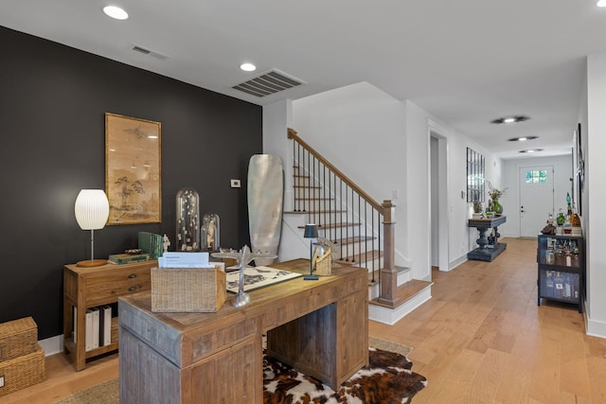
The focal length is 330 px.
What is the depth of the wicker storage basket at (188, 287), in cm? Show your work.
Opposite edges: (150, 290), (226, 290)
True size ≈ 34.0 cm
Size in pixels = 226 - 150 = 76 px
Distance from the camera = focal length * true size / size in pixels = 330 * 34.0 / 76 = 147.6 cm
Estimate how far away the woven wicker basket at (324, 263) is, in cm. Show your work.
Opposite edges: (327, 248), (327, 275)
True size ≈ 18.2 cm
Size in pixels = 275 - 248 = 27 px
Distance from the camera = focal length * true size / size in pixels = 330 * 18.2 / 27 = 222.4 cm
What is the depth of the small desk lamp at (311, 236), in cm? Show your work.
Opposite edges: (311, 223), (311, 280)
True size ≈ 38.0 cm
Size in pixels = 280 - 223 = 57 px
Distance from the camera = focal length * true size / size in pixels = 330 * 38.0 / 57 = 220.0 cm
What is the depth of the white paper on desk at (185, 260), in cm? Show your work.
Opposite edges: (158, 259), (209, 259)
True size ≈ 23.4 cm
Size in pixels = 209 - 158 = 51 px
Distance from the camera = focal length * true size / size in pixels = 330 * 23.4 / 51 = 151.4 cm
